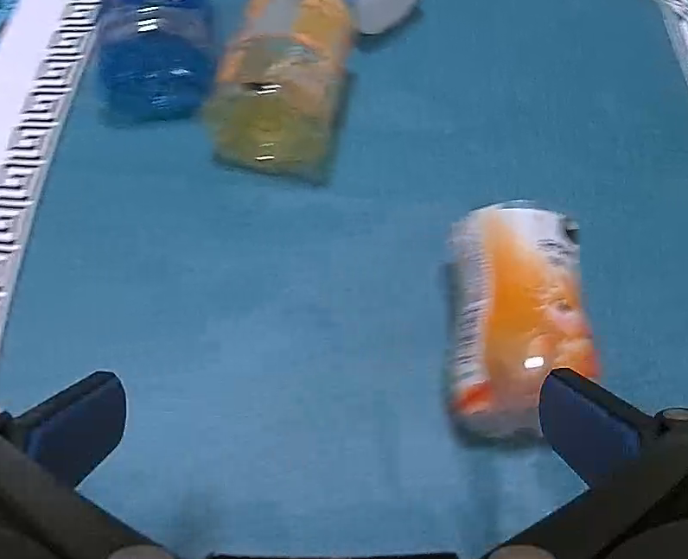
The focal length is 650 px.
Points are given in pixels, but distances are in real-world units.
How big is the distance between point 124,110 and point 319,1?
0.375ft

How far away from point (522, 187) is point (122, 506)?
0.812 feet

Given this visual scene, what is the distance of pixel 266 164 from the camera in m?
0.31

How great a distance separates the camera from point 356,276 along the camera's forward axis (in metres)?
0.30

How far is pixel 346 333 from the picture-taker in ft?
0.93

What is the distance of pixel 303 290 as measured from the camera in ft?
0.95

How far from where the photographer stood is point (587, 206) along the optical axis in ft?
1.08

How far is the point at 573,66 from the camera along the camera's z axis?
37.3 cm

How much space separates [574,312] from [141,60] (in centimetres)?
22.3

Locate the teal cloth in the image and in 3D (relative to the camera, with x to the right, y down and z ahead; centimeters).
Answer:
[259, 305], at (-3.7, 1.2, 28.5)

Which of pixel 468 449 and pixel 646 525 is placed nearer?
pixel 646 525

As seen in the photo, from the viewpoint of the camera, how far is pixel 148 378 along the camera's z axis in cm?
26.4

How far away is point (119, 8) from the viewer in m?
0.27

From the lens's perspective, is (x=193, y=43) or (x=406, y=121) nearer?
(x=193, y=43)

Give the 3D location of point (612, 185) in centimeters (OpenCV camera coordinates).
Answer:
(15.1, -5.1, 33.7)

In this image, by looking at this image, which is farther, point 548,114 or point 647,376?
point 548,114

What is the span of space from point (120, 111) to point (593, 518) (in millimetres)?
312

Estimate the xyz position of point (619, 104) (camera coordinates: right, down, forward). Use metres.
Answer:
(0.172, -0.107, 0.365)
